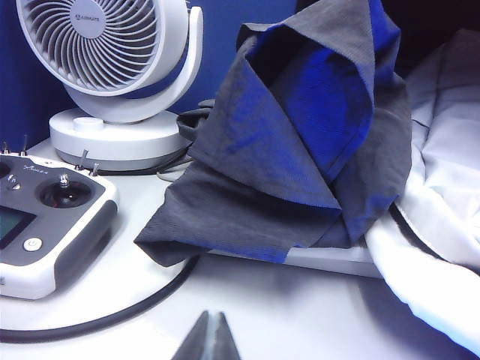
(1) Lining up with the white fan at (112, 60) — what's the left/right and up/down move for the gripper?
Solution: Move the gripper 169 mm to the left and 1 mm up.
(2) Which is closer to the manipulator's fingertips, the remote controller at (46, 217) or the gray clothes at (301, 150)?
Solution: It would be the gray clothes.
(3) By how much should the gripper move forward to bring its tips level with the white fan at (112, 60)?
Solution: Approximately 400 mm.
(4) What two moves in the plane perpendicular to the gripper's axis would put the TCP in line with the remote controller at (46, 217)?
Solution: In the end effector's frame, pointing the fingers straight at the remote controller at (46, 217) calls for a shift of 169 mm to the left and 95 mm down.
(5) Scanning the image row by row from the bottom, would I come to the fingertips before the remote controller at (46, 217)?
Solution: Yes.
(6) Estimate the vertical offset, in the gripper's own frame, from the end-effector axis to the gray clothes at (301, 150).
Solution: The up/down move of the end effector in its own frame that lines it up with the gray clothes at (301, 150) is 35 mm down.
